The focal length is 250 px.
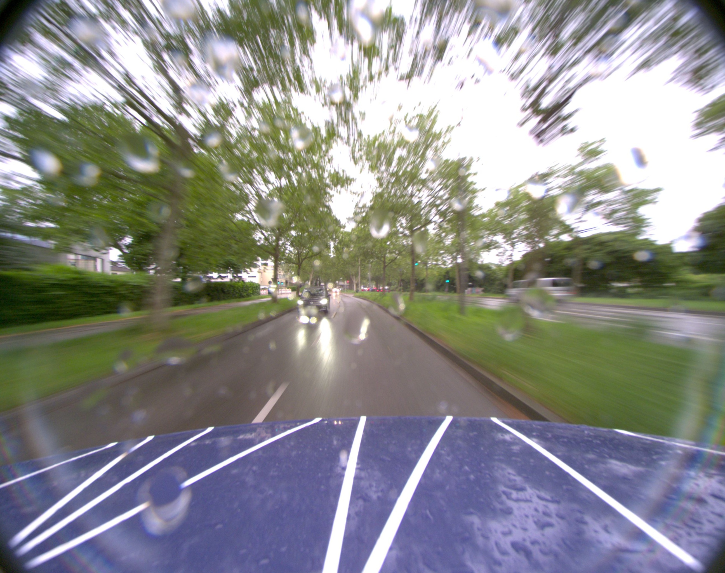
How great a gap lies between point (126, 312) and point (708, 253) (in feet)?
127

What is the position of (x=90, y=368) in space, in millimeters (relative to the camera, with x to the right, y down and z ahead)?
(-5186, 1492, 4830)

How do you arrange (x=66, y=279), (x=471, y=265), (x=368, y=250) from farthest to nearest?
(x=471, y=265) → (x=368, y=250) → (x=66, y=279)

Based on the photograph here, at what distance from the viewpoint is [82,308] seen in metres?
14.2

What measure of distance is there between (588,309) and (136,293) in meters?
28.5

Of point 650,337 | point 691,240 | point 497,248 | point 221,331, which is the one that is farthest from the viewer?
point 497,248

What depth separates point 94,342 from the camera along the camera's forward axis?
24.5 ft

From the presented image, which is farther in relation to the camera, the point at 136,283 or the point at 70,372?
the point at 136,283

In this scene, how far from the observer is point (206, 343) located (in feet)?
24.1

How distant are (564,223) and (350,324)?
2630 cm

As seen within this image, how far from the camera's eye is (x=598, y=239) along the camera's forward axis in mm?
24709

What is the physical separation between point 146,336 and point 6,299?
10062mm

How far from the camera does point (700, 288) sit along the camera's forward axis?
68.1 feet

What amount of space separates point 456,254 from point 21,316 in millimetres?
44238

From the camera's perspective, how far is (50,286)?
12.7 meters

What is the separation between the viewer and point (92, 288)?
14.7 meters

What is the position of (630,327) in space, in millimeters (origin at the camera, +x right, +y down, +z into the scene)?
(5664, 802, 5405)

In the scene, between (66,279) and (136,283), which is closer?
(66,279)

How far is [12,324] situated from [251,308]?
9.86 m

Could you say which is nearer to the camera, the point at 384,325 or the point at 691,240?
the point at 384,325

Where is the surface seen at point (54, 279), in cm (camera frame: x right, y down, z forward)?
(-1595, -50, 1314)

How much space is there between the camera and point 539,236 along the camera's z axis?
594 cm

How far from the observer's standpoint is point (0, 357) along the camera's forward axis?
5499 millimetres
